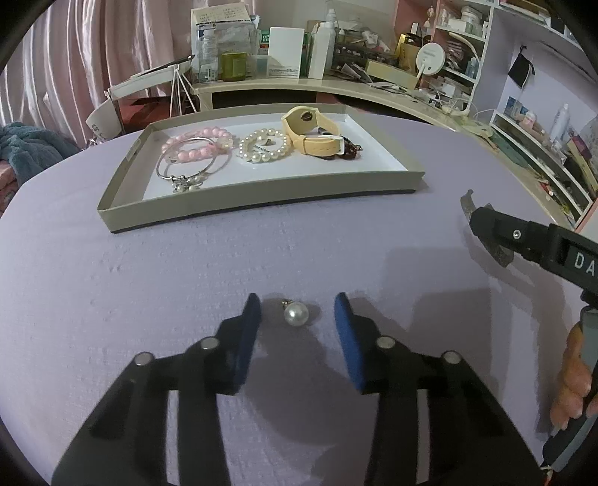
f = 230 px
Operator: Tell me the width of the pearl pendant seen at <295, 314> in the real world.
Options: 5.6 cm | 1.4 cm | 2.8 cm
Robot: 1.4 cm
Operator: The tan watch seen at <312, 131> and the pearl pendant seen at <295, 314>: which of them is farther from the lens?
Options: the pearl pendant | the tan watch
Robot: the tan watch
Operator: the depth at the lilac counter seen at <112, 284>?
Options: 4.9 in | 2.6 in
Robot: 4.9 in
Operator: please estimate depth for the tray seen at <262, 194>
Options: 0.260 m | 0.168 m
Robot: 0.168 m
